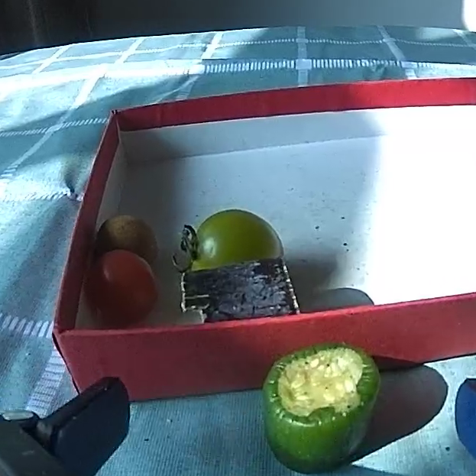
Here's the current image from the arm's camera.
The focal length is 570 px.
Prompt: need width of the cut green fruit located at (318, 395)
Tell me briefly.
Response: In reality, the cut green fruit located at (318, 395) is 3.1 centimeters wide.

